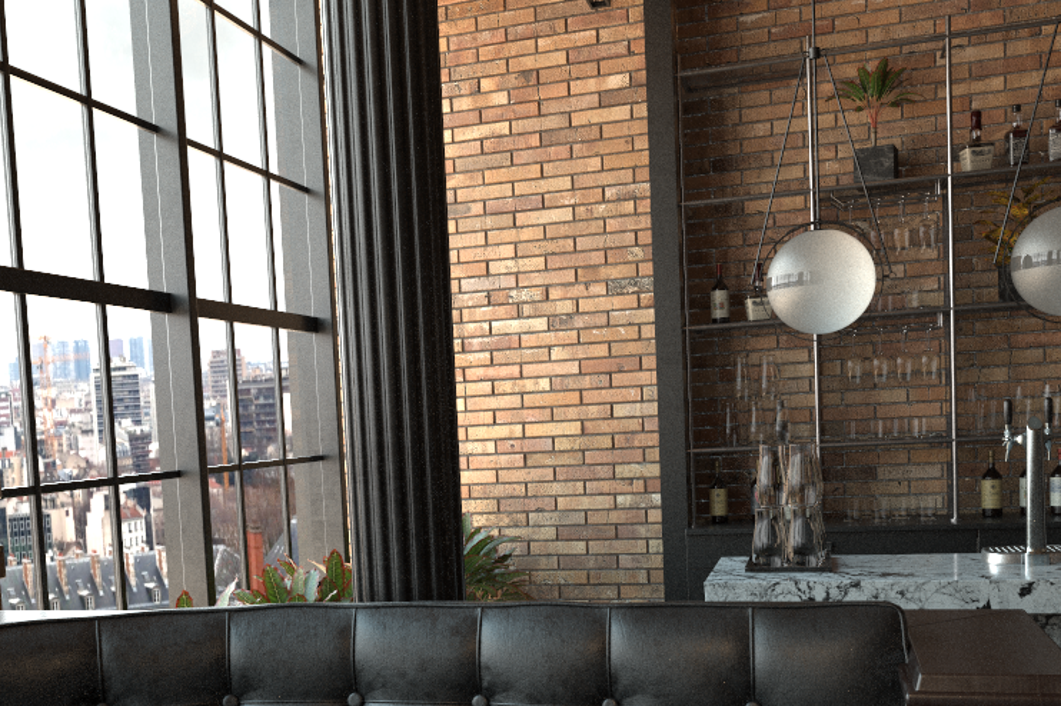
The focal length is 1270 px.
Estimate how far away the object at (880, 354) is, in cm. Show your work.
Opposite edges: (880, 332), (880, 387)
Physical span ≈ 24.7 cm
Span in the image = 387 − 332 = 55 px
Depth = focal length × physical span / span in the image = 1270 × 24.7 / 55 = 570.3 cm
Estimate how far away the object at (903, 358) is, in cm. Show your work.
Opposite edges: (904, 327), (903, 382)
Physical span ≈ 25.4 cm
Span in the image = √((904 − 903)² + (382 − 327)²) = 55 px
Depth = focal length × physical span / span in the image = 1270 × 25.4 / 55 = 586.5 cm
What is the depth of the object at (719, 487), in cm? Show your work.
Opposite edges: (718, 460), (718, 524)
Physical span ≈ 30.8 cm
Span in the image = 524 − 460 = 64 px
Depth = focal length × physical span / span in the image = 1270 × 30.8 / 64 = 611.2 cm
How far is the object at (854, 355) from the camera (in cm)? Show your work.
Opposite edges: (854, 330), (854, 387)
Physical span ≈ 25.9 cm
Span in the image = 387 − 330 = 57 px
Depth = focal length × physical span / span in the image = 1270 × 25.9 / 57 = 577.1 cm
